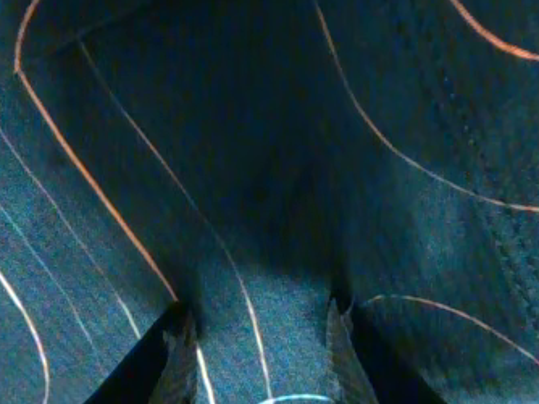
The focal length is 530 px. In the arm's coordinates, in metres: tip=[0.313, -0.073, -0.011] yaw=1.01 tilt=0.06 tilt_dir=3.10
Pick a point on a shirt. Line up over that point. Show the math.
Shirt: pixel (231, 138)
Spot straight below the gripper: (257, 332)
Error right in the picture: about -0.005 m
Error up in the picture: about 0.037 m
Picture right, in the arm's axes = (cos(yaw), sin(yaw)) = (cos(1.01), sin(1.01)) = (0.532, 0.847)
Picture up, in the arm's axes = (-sin(yaw), cos(yaw)) = (-0.847, 0.532)
Move = error right * picture right + error up * picture up = -0.005 * (0.532, 0.847) + 0.037 * (-0.847, 0.532) = (-0.034, 0.015) m
Target = tip + move = (0.313, -0.073) + (-0.034, 0.015) = (0.279, -0.058) m
Distance to move = sqrt((-0.034)^2 + 0.015^2) = 0.037 m
Lined up before the move (within 0.02 m)? 0.037 >= 0.02, so no
